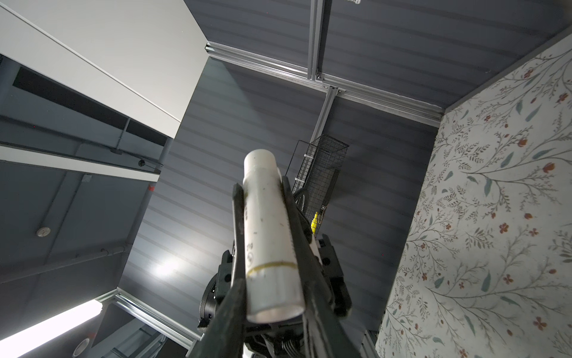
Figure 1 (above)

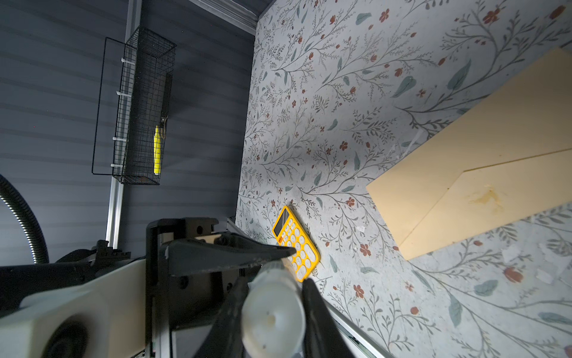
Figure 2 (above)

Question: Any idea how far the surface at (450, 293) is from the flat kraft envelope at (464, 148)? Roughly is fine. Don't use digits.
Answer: fifteen centimetres

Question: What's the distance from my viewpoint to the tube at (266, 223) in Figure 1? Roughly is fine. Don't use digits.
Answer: ten centimetres

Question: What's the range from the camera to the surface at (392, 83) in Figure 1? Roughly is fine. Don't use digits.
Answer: sixty-eight centimetres

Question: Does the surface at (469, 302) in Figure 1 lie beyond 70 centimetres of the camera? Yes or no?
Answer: no

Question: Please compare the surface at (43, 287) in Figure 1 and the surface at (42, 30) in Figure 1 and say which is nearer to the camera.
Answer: the surface at (42, 30) in Figure 1

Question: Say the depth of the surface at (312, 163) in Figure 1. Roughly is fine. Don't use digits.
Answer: seventy-two centimetres

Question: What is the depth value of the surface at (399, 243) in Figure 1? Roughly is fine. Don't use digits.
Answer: sixty-nine centimetres

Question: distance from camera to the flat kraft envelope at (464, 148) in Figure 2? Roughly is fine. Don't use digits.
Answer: twenty-two centimetres

